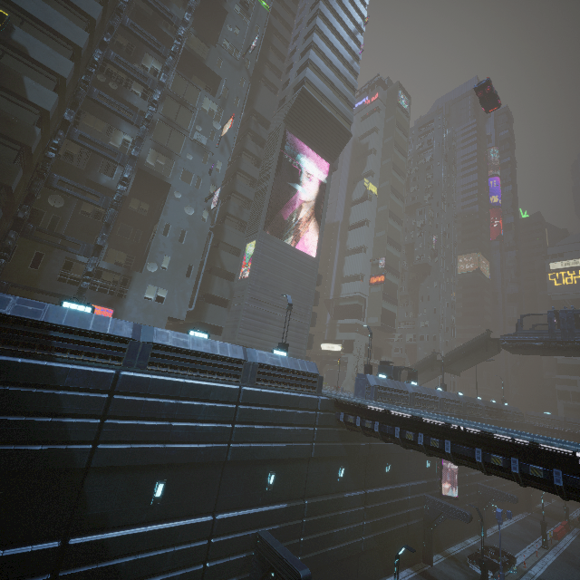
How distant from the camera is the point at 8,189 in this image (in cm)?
1836

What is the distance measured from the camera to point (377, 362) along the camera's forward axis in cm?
5581

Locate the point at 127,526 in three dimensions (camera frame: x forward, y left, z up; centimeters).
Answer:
(1197, 671, -978)

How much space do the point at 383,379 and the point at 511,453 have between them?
13.2 metres

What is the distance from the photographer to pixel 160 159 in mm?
27078

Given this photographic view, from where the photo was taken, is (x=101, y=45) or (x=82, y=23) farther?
(x=101, y=45)

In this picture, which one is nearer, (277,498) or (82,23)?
(277,498)

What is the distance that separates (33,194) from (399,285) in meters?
56.0

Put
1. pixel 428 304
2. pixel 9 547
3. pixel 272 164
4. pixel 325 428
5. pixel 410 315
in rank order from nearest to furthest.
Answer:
pixel 9 547, pixel 325 428, pixel 272 164, pixel 428 304, pixel 410 315

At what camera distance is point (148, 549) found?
12094 millimetres

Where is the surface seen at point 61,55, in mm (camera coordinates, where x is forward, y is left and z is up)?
(20391, 16089, 16472)

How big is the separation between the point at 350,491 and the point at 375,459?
10.8 feet

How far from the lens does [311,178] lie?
162 ft

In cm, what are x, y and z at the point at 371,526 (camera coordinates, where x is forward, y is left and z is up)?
(2077, -581, -1690)

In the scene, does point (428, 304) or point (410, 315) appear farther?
point (410, 315)

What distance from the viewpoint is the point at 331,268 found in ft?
206

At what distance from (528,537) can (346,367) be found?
29.2 meters

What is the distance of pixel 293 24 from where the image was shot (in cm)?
4353

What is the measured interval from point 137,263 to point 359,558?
30385 millimetres

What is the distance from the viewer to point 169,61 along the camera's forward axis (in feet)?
86.4

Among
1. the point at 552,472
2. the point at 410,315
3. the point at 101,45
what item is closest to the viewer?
the point at 552,472

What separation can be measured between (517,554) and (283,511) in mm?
29001

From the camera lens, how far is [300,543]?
55.5 feet
